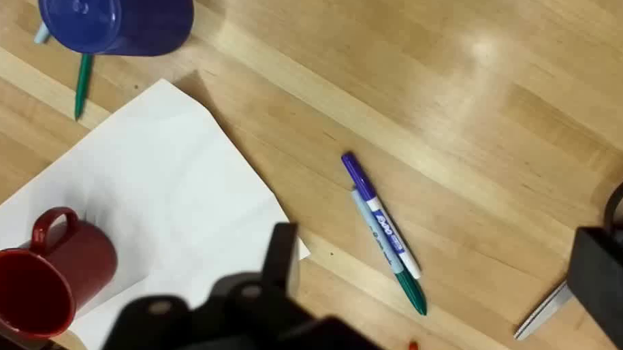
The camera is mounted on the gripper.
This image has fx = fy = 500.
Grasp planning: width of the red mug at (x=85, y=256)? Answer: About 2.9 inches.
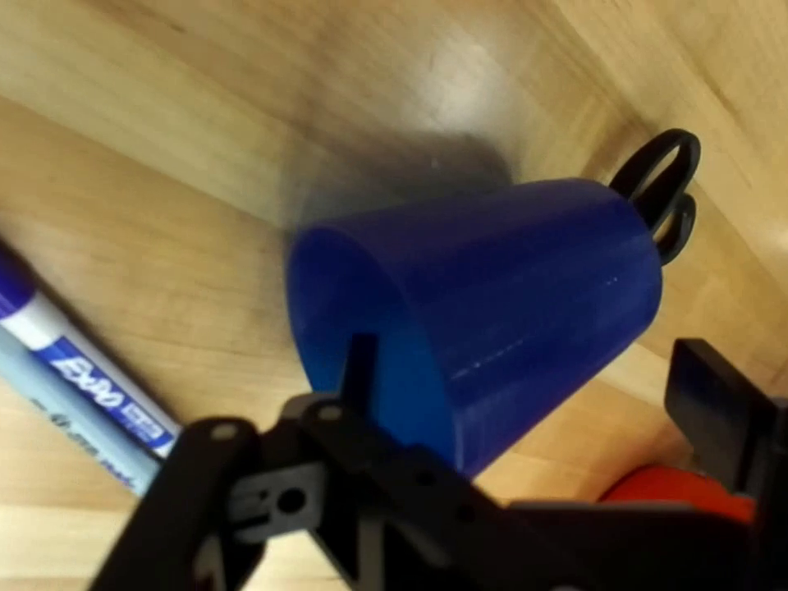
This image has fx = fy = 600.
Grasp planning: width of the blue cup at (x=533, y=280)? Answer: About 2.8 inches.
